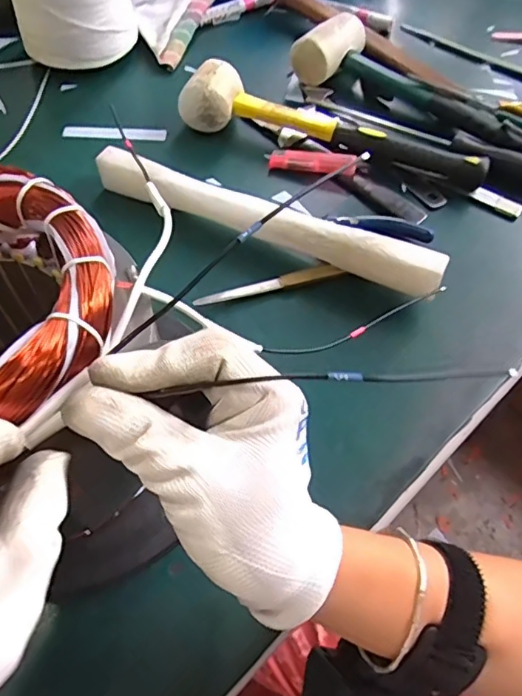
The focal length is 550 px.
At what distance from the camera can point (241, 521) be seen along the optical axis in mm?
205

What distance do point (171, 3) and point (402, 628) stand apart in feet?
2.19

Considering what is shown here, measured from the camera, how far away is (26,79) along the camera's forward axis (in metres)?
0.58

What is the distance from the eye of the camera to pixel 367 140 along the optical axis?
19.72 inches

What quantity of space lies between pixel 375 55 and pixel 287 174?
19.6 cm

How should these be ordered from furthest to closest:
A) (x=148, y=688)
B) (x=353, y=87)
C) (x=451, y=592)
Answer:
1. (x=353, y=87)
2. (x=148, y=688)
3. (x=451, y=592)

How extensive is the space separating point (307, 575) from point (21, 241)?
0.20 meters

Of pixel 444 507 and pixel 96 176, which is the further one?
pixel 444 507

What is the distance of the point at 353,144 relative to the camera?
19.93 inches

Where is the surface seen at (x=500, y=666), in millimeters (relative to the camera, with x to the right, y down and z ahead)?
(109, 145, 251)

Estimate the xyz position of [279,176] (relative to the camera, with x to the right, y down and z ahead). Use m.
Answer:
(0.017, -0.157, 0.506)

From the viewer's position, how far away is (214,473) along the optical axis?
0.659 feet

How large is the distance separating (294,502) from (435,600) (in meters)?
0.09

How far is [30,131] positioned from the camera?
534mm

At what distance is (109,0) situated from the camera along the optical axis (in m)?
0.54

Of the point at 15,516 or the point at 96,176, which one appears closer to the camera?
the point at 15,516

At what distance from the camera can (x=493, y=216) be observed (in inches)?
19.27

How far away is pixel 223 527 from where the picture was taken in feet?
0.67

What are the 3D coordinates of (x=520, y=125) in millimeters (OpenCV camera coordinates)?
(246, -212, 523)

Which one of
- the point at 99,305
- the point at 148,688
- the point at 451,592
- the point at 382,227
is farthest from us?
the point at 382,227

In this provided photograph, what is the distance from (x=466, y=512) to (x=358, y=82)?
2.811 ft

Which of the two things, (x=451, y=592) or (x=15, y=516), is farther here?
(x=451, y=592)

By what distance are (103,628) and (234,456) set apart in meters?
0.17
